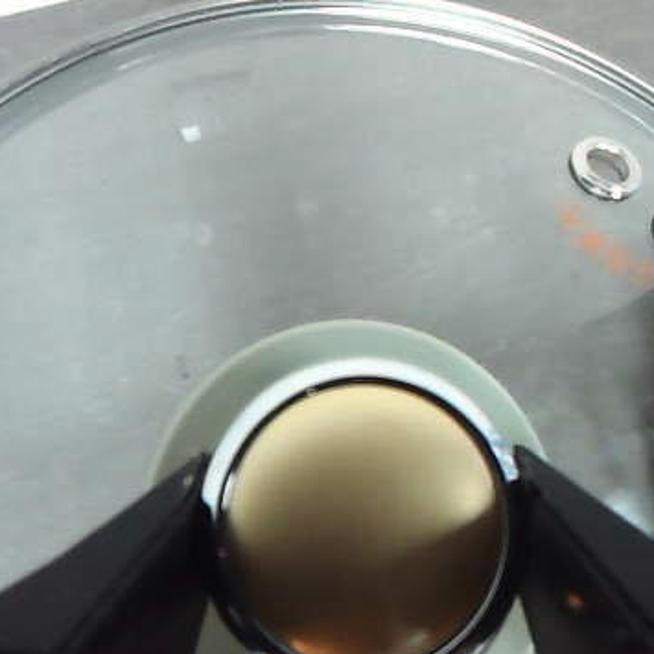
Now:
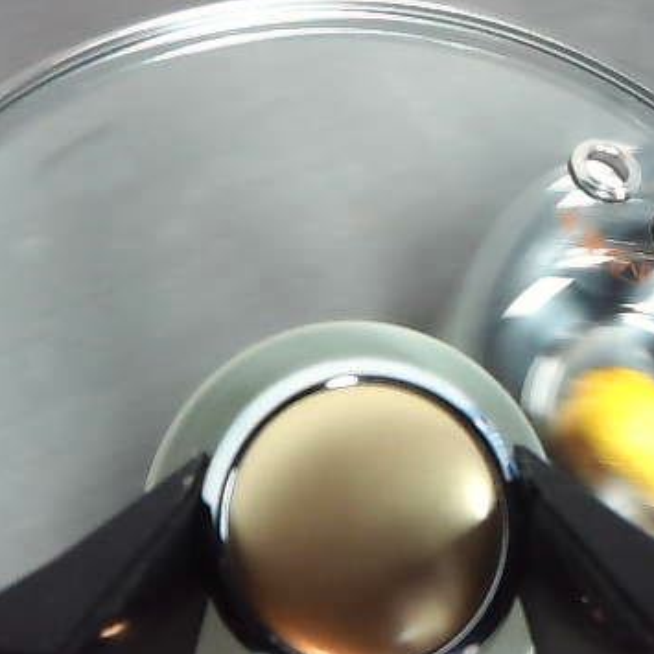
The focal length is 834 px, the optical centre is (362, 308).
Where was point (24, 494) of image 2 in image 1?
hidden
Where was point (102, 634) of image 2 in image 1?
on the gripper
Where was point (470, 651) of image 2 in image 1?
moved
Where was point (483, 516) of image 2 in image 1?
moved
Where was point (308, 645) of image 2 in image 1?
moved
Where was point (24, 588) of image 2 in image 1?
on the gripper
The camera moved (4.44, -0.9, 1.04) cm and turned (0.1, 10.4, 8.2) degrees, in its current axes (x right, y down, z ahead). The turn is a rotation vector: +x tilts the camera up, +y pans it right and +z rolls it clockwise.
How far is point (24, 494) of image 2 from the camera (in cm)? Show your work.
In image 1: hidden, so can't triangulate
Depth ≈ 44.5 cm
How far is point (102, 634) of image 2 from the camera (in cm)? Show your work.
In image 1: it moves with the camera, so can't triangulate
Depth ≈ 8.3 cm
